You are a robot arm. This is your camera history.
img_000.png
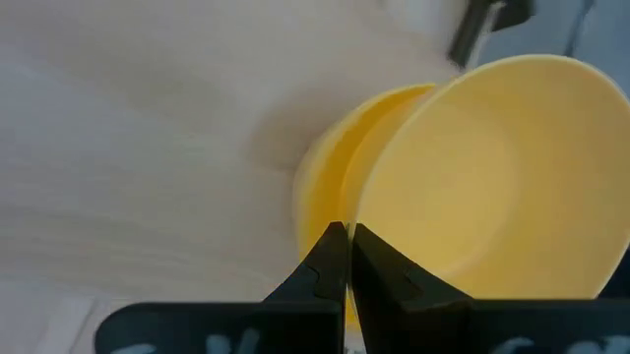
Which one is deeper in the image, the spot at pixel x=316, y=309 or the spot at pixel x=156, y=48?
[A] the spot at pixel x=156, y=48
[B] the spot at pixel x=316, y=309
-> A
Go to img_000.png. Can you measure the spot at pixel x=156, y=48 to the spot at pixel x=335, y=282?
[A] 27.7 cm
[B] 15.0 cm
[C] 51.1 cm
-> A
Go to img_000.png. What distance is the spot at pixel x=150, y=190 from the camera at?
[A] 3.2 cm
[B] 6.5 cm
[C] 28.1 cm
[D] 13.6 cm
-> C
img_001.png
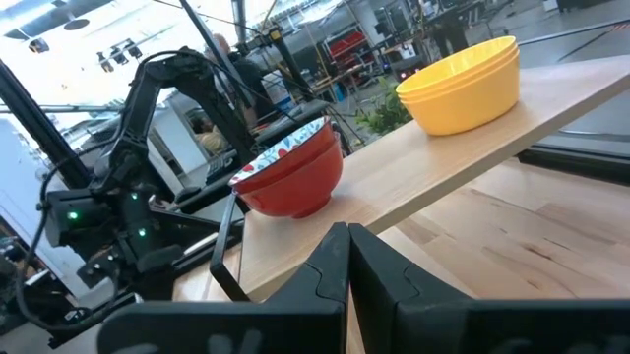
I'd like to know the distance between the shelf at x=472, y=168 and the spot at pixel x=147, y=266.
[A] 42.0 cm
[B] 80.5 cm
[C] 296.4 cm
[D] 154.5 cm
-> A
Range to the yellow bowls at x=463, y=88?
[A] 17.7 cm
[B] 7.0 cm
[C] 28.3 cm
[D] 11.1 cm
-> C
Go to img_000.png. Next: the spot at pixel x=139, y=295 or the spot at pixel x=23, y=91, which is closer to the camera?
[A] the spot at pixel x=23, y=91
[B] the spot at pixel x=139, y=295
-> A
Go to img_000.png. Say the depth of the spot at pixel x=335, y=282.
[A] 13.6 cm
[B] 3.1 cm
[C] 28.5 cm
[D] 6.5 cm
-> D
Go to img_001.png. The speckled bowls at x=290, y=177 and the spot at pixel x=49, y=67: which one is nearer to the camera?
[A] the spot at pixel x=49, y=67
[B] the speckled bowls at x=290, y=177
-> B
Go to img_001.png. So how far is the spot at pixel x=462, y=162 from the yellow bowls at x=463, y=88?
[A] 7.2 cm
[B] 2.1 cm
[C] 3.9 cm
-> A
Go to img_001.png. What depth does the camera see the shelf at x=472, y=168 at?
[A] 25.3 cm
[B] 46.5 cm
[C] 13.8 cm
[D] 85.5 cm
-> A
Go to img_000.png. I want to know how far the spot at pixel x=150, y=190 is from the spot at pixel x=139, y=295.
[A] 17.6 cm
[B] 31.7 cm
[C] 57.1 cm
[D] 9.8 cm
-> D
